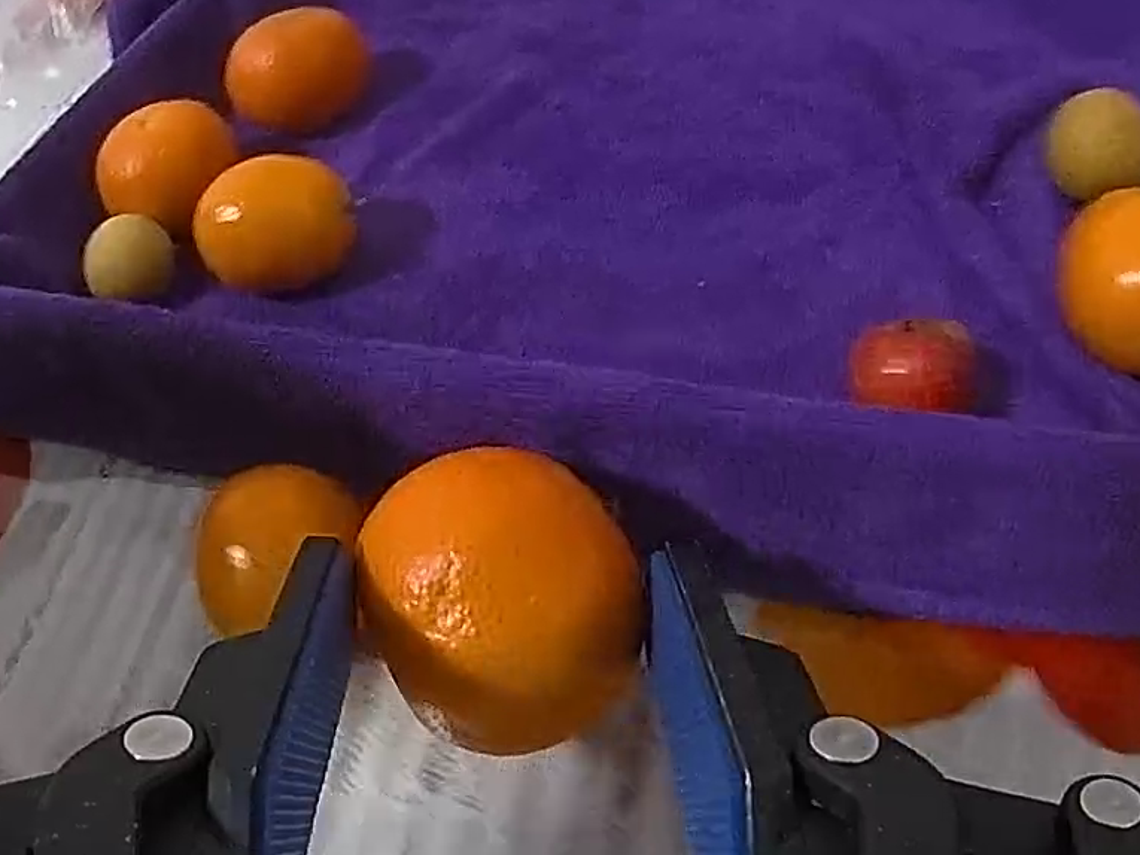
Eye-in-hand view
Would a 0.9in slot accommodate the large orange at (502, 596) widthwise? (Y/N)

N

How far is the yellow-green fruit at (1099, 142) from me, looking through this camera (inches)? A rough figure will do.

about 6in

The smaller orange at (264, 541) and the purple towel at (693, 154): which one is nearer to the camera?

the smaller orange

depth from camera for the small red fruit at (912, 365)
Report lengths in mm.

about 137mm

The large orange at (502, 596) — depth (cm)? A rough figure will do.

about 11cm

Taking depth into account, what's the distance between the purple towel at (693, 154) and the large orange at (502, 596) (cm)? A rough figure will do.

about 14cm

